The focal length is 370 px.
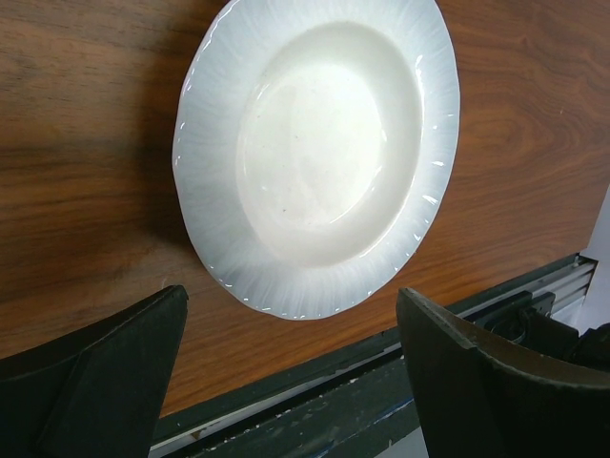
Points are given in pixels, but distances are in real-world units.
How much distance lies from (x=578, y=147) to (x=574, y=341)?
24.6 cm

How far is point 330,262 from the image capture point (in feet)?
0.711

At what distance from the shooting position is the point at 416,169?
238mm

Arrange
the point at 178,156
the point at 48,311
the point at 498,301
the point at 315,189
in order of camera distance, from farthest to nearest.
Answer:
the point at 498,301 → the point at 315,189 → the point at 48,311 → the point at 178,156

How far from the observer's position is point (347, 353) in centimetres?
30.7

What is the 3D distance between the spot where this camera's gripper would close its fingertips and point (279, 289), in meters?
0.044

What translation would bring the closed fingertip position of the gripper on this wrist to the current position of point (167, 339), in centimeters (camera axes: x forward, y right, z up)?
(-2.1, -4.1, -1.2)

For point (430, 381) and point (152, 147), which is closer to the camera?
point (430, 381)

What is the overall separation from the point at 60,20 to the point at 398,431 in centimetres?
43.0

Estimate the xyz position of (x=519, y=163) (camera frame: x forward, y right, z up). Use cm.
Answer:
(38.9, 22.0, 7.2)

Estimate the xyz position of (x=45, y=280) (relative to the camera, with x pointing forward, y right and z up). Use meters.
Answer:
(0.156, -0.113, -0.020)

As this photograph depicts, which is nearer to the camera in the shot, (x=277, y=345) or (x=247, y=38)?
(x=247, y=38)

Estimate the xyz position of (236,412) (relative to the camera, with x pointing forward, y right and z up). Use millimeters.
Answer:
(251, -51, -123)

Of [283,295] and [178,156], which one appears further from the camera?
[283,295]

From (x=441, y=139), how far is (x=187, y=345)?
0.198 m

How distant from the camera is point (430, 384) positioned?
10.7 cm

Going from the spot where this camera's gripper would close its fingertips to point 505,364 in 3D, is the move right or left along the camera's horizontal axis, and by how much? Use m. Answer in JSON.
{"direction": "right", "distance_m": 0.047}

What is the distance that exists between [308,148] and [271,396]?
6.99 inches

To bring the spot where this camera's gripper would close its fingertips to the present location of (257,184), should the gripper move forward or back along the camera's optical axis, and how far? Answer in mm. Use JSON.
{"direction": "forward", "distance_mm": 45}

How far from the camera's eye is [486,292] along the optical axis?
0.440m

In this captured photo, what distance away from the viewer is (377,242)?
234 millimetres

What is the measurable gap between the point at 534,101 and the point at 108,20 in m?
0.379

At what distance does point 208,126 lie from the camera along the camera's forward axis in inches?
5.67

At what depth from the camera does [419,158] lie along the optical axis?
23.6 centimetres

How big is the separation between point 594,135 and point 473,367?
1.864 ft

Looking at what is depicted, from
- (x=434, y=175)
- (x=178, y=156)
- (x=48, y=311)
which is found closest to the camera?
(x=178, y=156)

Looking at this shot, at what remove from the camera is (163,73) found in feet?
0.525
